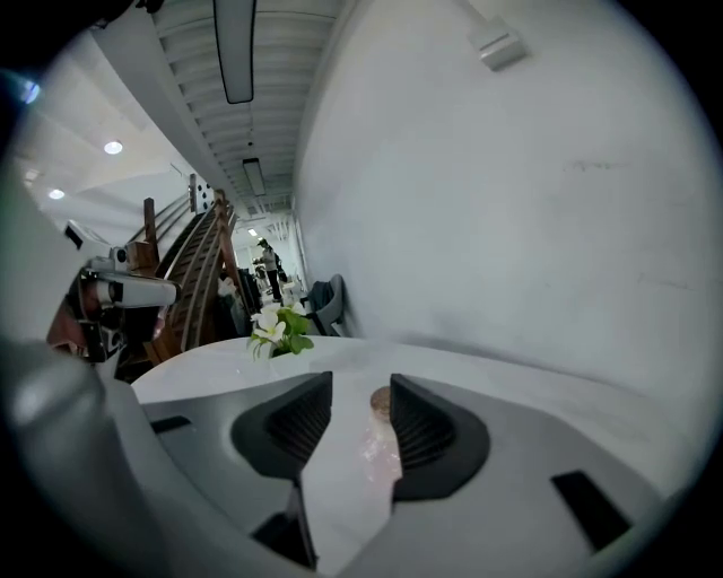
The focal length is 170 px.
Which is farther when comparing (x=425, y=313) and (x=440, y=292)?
(x=425, y=313)

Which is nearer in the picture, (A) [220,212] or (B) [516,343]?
(B) [516,343]

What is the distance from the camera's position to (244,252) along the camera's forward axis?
12.351 ft

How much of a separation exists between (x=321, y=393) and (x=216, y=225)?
3040mm

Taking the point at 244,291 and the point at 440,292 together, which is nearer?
the point at 440,292

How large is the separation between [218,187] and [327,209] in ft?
7.811

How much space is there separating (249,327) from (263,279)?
2.347m

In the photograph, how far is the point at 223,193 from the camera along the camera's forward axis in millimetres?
2110

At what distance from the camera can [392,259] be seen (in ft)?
2.007

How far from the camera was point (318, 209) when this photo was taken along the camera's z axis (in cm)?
144.8

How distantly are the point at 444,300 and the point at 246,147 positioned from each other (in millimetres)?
2865

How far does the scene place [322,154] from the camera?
1.027 m

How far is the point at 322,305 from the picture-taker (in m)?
1.320

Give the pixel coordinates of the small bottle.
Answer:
(381,435)

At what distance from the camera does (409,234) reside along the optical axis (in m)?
0.499

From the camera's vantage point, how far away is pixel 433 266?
1.453 feet

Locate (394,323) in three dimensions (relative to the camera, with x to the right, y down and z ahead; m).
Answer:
(0.132, 0.141, 0.700)

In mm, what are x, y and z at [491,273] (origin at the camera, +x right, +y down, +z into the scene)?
(260, -33, 296)
